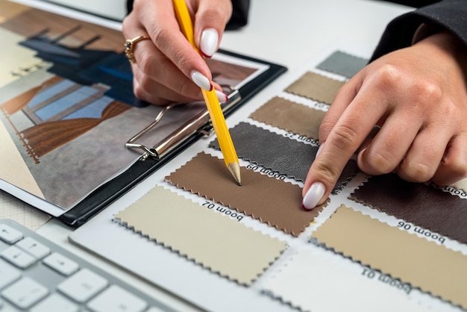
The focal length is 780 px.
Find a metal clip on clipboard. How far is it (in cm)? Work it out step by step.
Pixel: (180, 132)
Opposite edges: (127, 147), (240, 99)
Span in pixels = sqrt((240 - 127)^2 + (147 - 99)^2) = 123 px
Real span: about 6.9 cm
Depth = focal length * real span / span in pixels = 780 * 6.9 / 123 = 43.8 cm
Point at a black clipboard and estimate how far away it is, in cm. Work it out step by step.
Pixel: (167, 155)
Opposite edges: (69, 225), (281, 66)
Span in pixels = sqrt((281 - 69)^2 + (225 - 66)^2) = 265 px
Real span: about 14.0 cm
Depth = focal length * real span / span in pixels = 780 * 14.0 / 265 = 41.2 cm
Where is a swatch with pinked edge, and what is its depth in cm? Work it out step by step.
Pixel: (201, 235)
Opposite edges: (128, 207), (271, 262)
Span in pixels = sqrt((271 - 128)^2 + (262 - 207)^2) = 153 px
Real span: about 7.3 cm
Depth = focal length * real span / span in pixels = 780 * 7.3 / 153 = 37.2 cm
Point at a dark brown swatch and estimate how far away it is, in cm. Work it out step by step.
Pixel: (246, 195)
Opposite edges: (179, 169), (313, 218)
Span in pixels = sqrt((313 - 179)^2 + (218 - 169)^2) = 143 px
Real span: about 7.3 cm
Depth = focal length * real span / span in pixels = 780 * 7.3 / 143 = 39.8 cm
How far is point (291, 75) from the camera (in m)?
0.51
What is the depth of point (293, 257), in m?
0.36
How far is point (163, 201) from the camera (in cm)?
39.3
